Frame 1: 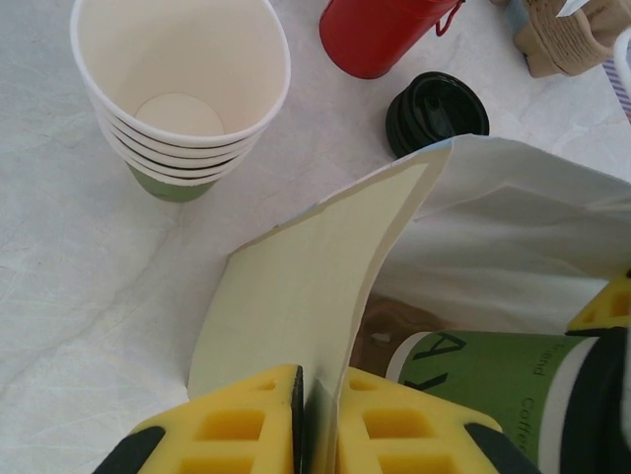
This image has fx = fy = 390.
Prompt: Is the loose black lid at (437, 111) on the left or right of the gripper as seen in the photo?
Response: right

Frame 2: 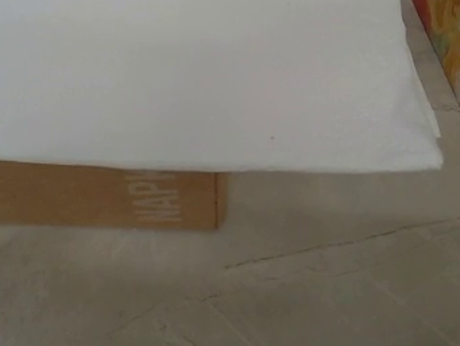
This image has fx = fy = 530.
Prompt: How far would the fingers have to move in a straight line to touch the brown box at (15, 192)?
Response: 7.1 centimetres

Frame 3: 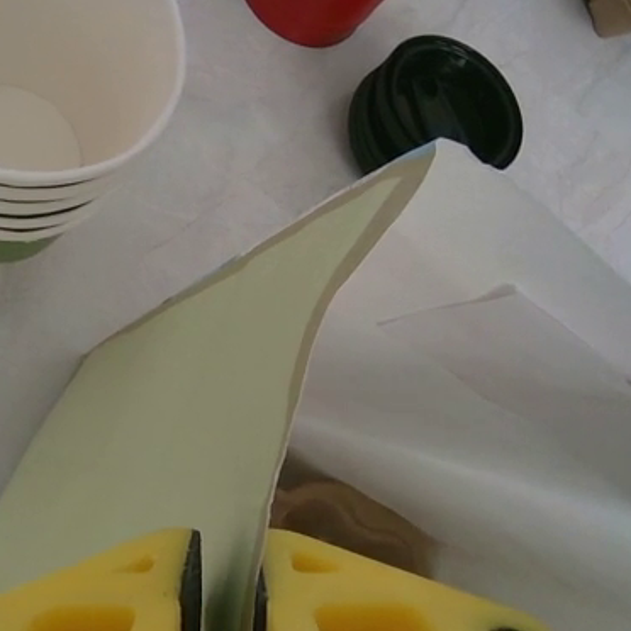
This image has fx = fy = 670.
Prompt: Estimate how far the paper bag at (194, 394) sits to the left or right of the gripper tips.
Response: 0.5 centimetres to the left

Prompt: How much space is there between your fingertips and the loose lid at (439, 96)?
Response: 35.7 centimetres

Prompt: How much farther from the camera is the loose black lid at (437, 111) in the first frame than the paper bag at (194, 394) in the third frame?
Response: 24.1 centimetres

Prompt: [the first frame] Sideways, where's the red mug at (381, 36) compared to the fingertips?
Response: 6.3 centimetres to the right

